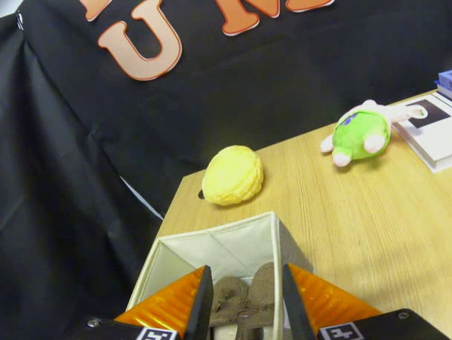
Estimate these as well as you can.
<question>to bring the yellow plush ball to the cream fabric storage box at pixel column 238, row 229, closer to camera or farther from camera?</question>
<answer>closer</answer>
<question>To bring the white book to the yellow plush ball, is the motion to the right or to the left in the image?</question>
<answer>left</answer>
<question>From the camera's point of view, does the green plush toy need to move closer or farther to get to the cream fabric storage box at pixel column 238, row 229?</question>
<answer>closer</answer>
<question>In terms of the image's left and right, which way does the green plush toy go to reach the yellow plush ball?</question>
<answer>left</answer>
<question>relative to the white book, is the cream fabric storage box at pixel column 238, row 229 left or right in the picture?</question>
<answer>left</answer>
<question>Is the width of the yellow plush ball greater than 86mm? Answer yes or no.</question>
<answer>Yes.</answer>
<question>Looking at the picture, is the white book down or up from the cream fabric storage box at pixel column 238, row 229? Just say which.</question>
<answer>up</answer>
